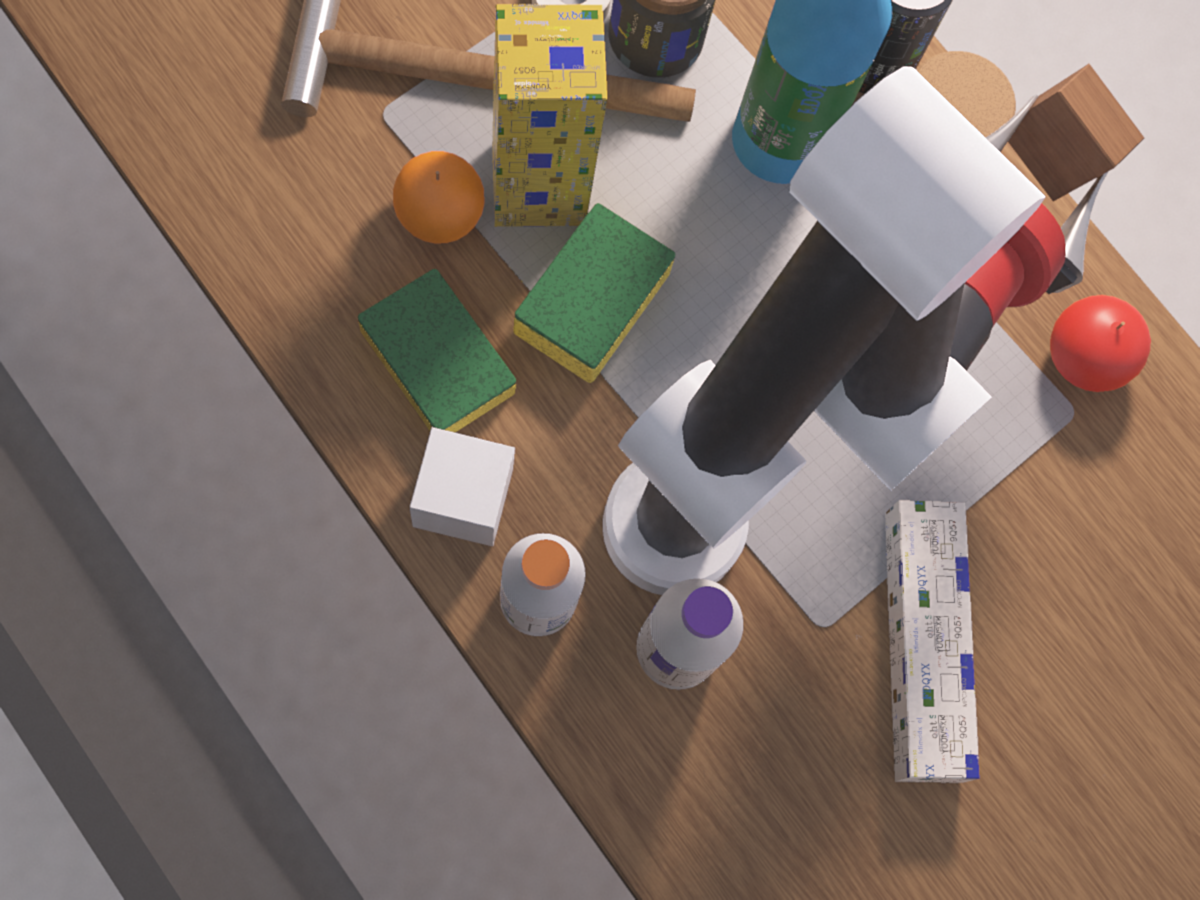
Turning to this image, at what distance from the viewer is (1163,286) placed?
2.093m

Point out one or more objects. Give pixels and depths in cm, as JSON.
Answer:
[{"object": "bottle", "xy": [689, 633], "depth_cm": 95.7}]

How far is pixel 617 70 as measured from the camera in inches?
47.41

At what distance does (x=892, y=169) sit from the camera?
660mm

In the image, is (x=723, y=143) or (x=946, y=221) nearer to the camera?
(x=946, y=221)

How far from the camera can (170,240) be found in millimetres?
1142

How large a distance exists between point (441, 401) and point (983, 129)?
429mm

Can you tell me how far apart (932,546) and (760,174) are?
0.314 m

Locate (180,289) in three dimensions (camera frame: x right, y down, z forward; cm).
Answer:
(-53.3, -20.4, 198.5)

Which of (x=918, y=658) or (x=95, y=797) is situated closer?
(x=95, y=797)

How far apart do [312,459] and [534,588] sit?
1006 mm

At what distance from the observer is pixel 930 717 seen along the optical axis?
3.432 ft

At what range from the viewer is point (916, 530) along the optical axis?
108.1 centimetres

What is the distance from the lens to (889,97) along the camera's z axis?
0.664m

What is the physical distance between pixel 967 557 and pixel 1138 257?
1.175 metres

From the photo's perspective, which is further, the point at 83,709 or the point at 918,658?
the point at 918,658

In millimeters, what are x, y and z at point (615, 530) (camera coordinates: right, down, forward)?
(11, 55, 1069)

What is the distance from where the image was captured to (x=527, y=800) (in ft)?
6.055
